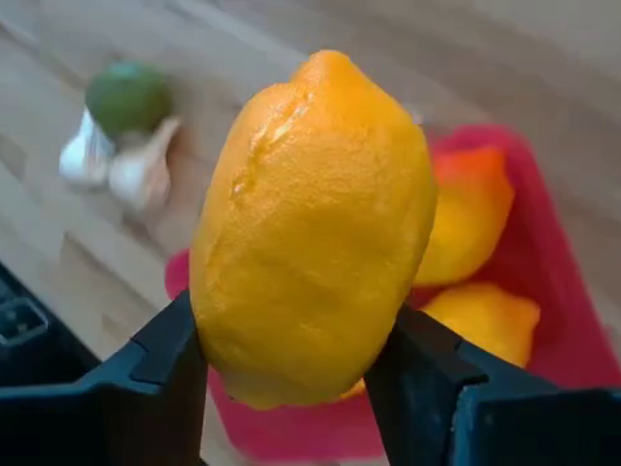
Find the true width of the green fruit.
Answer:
About 5.5 cm across.
